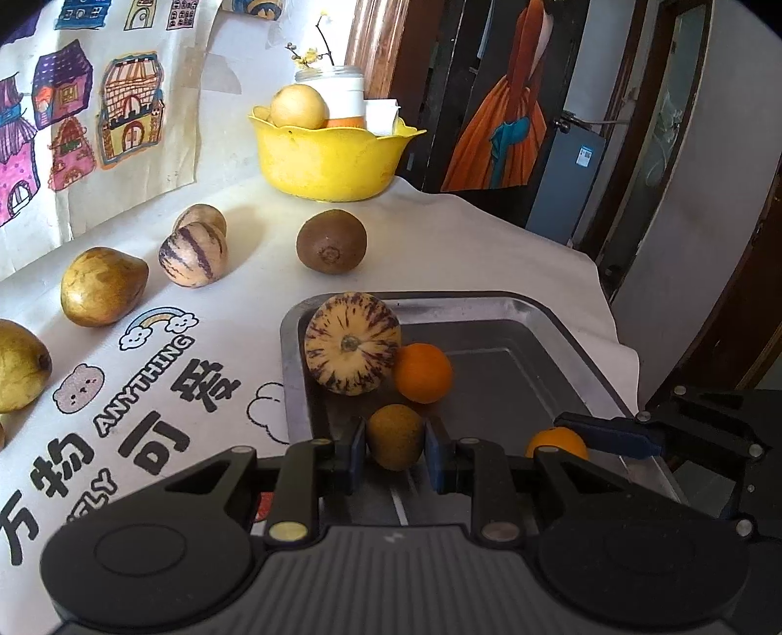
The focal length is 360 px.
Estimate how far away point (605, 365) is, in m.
0.255
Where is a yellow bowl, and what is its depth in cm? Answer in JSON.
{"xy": [327, 164], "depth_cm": 33.8}
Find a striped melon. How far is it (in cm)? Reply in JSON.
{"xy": [194, 256], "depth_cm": 21.2}
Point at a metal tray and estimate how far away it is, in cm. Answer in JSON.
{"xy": [522, 371], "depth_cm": 23.3}
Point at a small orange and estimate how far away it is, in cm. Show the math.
Location: (422, 369)
Endpoints: (423, 343), (423, 403)
Size in the image = 403 - 343 = 60 px
Physical size ≈ 3.2 cm
Depth = focal length × physical size / size in the image = 360 × 3.2 / 60 = 19.2 cm
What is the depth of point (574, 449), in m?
0.145
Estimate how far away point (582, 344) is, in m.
0.270
